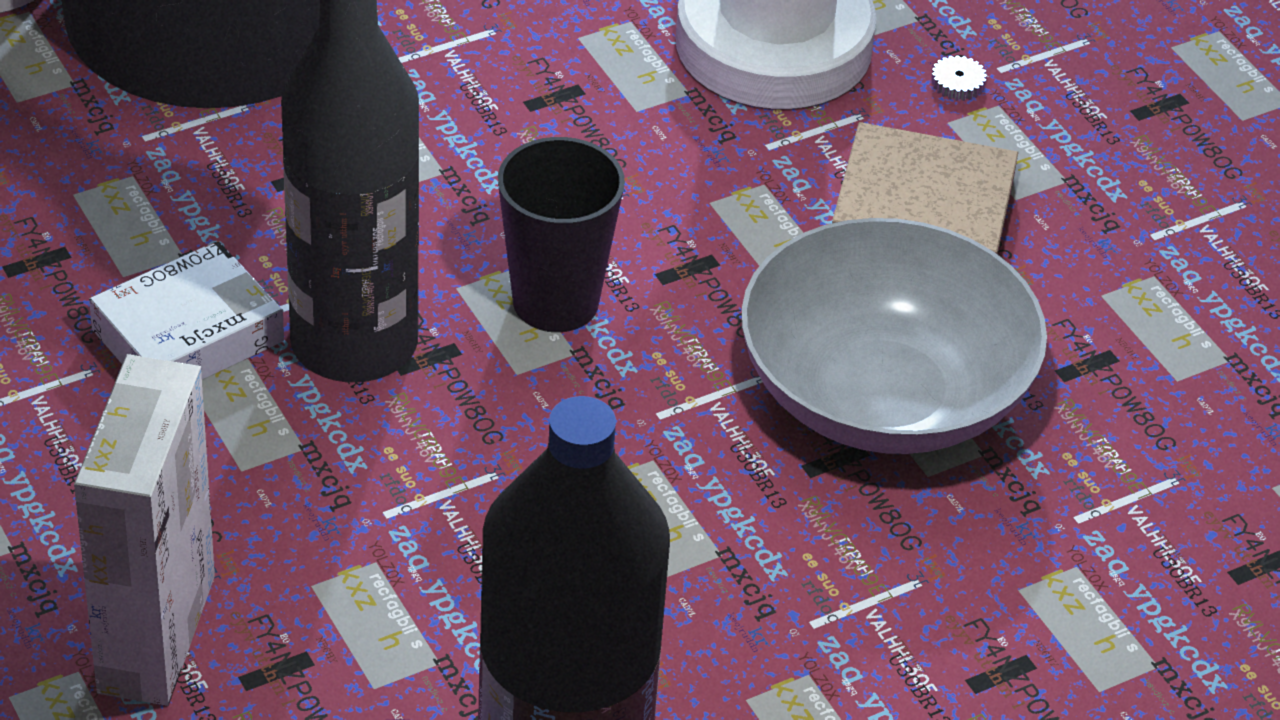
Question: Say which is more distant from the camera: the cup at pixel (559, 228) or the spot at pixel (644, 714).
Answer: cup at pixel (559, 228)

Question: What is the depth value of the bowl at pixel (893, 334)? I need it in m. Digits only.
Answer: 1.95

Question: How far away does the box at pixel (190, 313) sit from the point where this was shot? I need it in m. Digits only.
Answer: 1.90

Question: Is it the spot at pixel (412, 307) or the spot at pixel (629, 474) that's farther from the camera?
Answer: spot at pixel (412, 307)

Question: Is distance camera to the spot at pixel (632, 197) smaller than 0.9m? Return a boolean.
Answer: false

